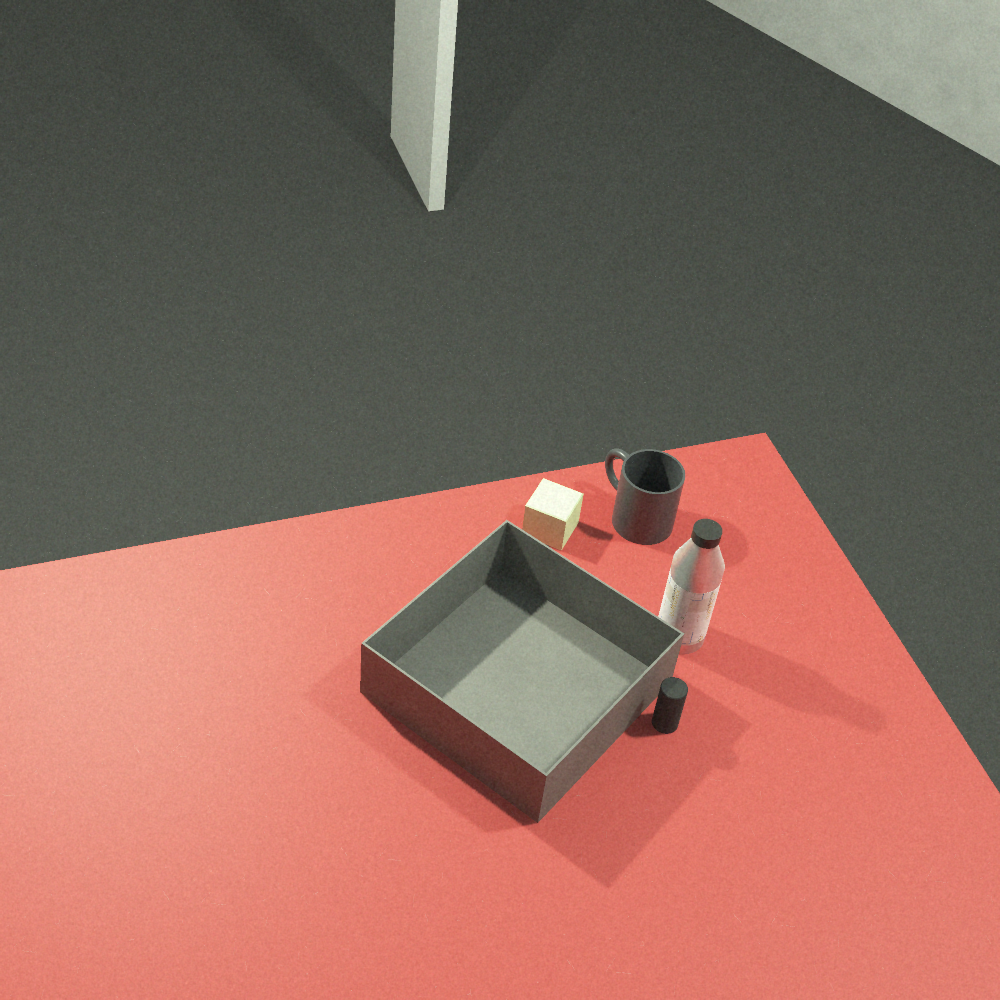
The mug at x=640, y=506 is at a depth of 1.68 m.
The bottle at x=694, y=584 has a depth from the camera of 1.53 m.
Of the bin at x=519, y=667 and the spot at x=610, y=87, the more remote from the camera is the spot at x=610, y=87.
